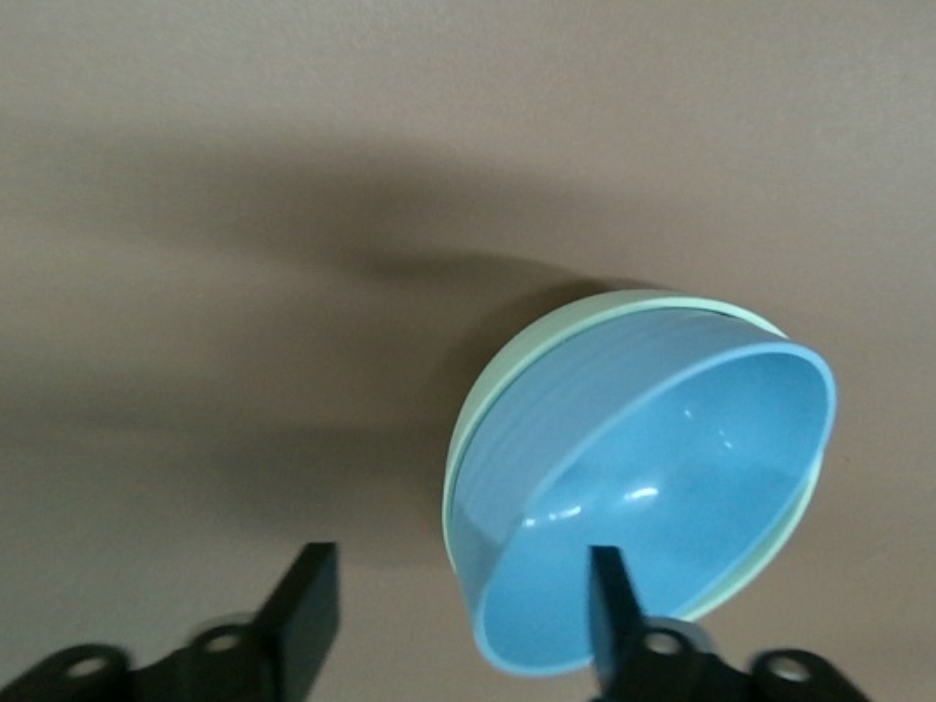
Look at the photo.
| the green bowl at (630, 305) sideways correction (cm) | right 5 |
| fingertip distance (the blue bowl at (673, 489)) (cm) | 12 |
| end effector to the green bowl at (630, 305) axial (cm) | 6 |
| wrist image vertical delta from the tool axis to the green bowl at (630, 305) (cm) | up 6 |
